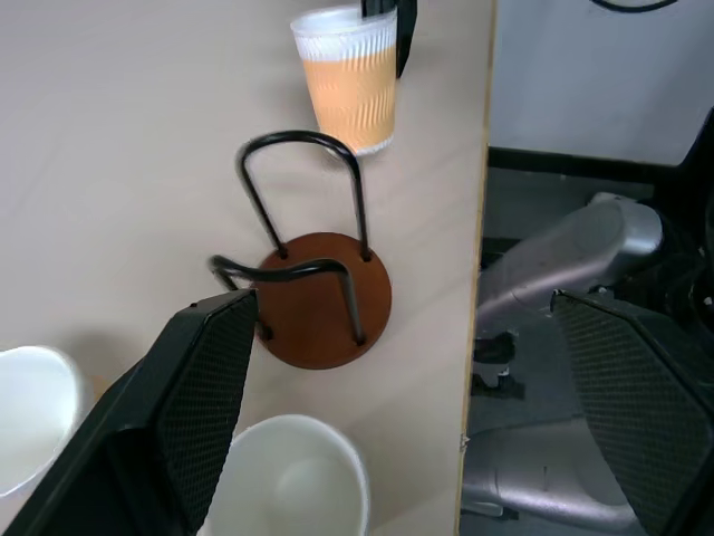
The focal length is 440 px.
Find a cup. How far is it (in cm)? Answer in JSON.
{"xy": [348, 50], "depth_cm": 27.6}
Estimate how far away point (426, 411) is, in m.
0.283
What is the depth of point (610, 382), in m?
0.081
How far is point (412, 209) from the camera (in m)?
0.352
